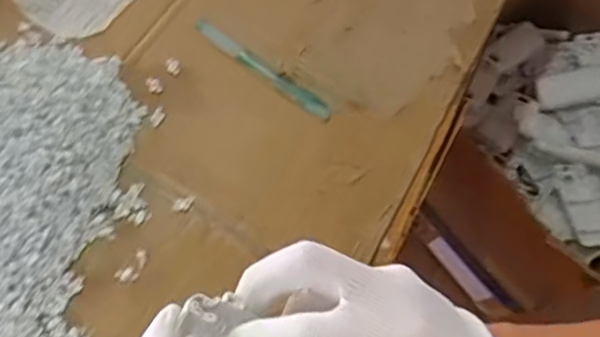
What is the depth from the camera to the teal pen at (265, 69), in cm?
52.2
